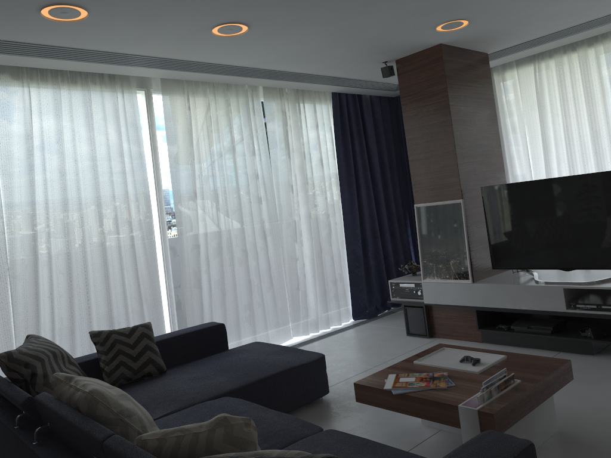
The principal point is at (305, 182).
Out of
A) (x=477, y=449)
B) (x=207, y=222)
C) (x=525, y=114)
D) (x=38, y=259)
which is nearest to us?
(x=477, y=449)

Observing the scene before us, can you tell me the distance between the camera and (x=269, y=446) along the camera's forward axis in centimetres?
222

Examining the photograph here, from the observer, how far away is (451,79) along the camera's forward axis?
180 inches

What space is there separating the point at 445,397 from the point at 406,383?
0.26 m

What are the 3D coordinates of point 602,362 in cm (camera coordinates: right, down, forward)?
(202, 123, 358)

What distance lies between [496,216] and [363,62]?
1.79 m

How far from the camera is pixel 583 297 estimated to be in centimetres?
391

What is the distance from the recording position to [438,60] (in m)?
4.54

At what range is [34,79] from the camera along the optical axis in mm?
3958

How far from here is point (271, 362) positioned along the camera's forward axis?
3.45 meters

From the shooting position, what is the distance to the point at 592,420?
2761 millimetres

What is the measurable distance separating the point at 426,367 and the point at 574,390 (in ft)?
3.36

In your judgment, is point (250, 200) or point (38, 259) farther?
point (250, 200)

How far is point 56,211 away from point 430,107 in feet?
10.4

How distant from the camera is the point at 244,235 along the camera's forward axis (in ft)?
16.1

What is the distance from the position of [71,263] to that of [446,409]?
2879 mm

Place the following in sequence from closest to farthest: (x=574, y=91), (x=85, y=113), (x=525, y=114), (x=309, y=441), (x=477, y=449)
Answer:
(x=477, y=449), (x=309, y=441), (x=85, y=113), (x=574, y=91), (x=525, y=114)

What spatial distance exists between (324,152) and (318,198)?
515 mm

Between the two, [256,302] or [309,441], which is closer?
[309,441]

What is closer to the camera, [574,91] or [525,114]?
[574,91]

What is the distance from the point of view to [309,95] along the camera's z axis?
5.72 metres

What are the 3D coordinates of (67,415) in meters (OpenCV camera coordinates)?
(-0.92, 0.91, 2.04)

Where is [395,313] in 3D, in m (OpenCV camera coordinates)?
(1.01, 1.48, 5.90)
